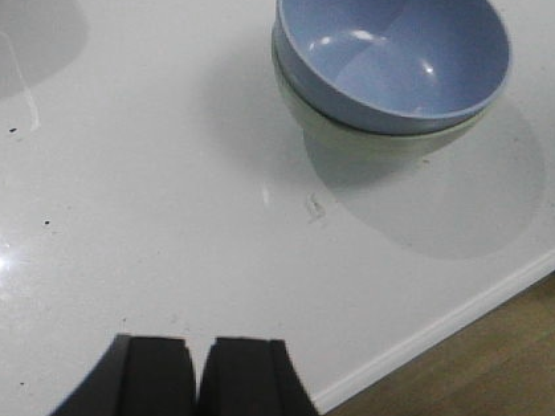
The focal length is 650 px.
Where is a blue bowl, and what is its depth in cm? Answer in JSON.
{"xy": [390, 41], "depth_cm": 41.5}
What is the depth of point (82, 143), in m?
0.414
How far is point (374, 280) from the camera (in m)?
0.365
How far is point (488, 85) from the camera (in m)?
0.356
